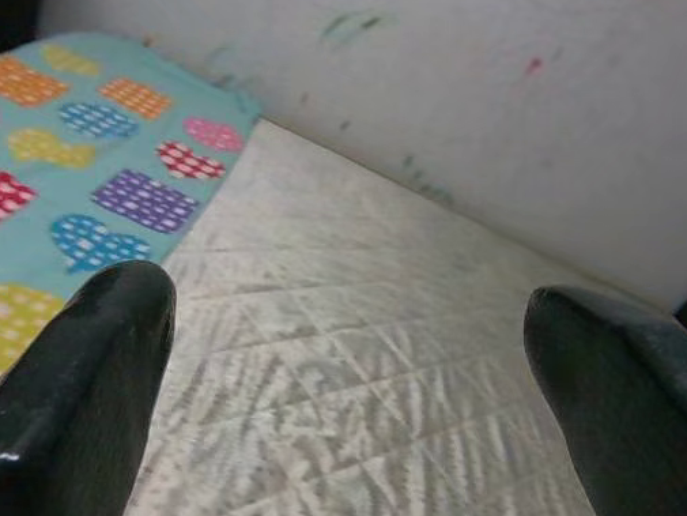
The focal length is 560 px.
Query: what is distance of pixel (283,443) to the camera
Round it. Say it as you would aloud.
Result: fifty-five centimetres
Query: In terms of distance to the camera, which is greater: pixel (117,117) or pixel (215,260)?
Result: pixel (117,117)
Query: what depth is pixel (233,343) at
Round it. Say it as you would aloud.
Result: sixty-three centimetres
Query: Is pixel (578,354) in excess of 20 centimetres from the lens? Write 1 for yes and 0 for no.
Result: 0
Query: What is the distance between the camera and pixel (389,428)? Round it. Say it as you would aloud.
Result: sixty-three centimetres
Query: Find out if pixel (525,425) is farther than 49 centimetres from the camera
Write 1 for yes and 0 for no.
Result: 1
